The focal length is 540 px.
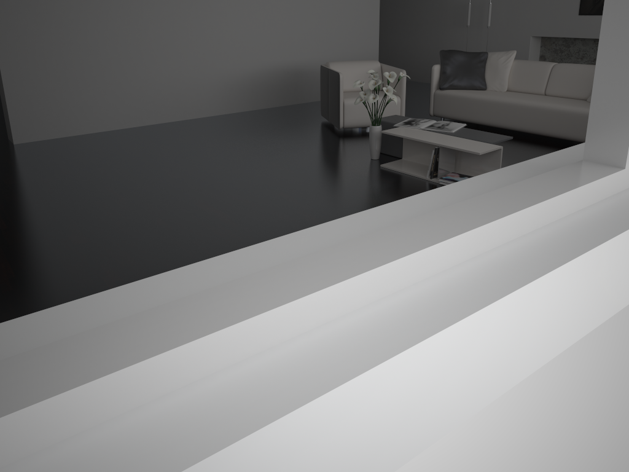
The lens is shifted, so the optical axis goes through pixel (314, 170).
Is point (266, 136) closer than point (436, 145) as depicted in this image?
No

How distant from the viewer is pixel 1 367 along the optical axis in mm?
645

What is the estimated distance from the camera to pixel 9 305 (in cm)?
256

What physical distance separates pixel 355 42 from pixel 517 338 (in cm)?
670

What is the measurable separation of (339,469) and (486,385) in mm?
654

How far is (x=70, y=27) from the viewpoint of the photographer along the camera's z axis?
225 inches

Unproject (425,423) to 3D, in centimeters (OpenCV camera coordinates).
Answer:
(34, 78, 167)

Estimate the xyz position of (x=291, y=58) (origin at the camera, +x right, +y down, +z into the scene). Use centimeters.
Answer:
(-32, -155, 749)

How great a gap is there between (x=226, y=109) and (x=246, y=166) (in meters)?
2.51

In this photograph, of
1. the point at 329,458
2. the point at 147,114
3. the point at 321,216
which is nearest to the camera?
the point at 329,458

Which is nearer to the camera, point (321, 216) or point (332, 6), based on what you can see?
point (321, 216)

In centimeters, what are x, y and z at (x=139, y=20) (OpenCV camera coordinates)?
(-198, -170, 613)

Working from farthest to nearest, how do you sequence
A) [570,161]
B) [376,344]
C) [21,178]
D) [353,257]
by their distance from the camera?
1. [21,178]
2. [570,161]
3. [353,257]
4. [376,344]

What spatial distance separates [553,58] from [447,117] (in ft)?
9.17

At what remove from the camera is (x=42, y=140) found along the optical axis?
579 cm

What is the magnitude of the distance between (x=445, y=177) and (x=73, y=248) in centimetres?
266

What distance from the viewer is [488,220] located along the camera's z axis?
1063mm

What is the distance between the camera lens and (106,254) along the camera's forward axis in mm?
3084

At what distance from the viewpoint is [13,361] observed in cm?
66

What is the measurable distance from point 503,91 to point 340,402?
539 cm

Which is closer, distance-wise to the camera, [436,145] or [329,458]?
[329,458]

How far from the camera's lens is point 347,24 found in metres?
7.95

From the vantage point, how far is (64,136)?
19.4 feet
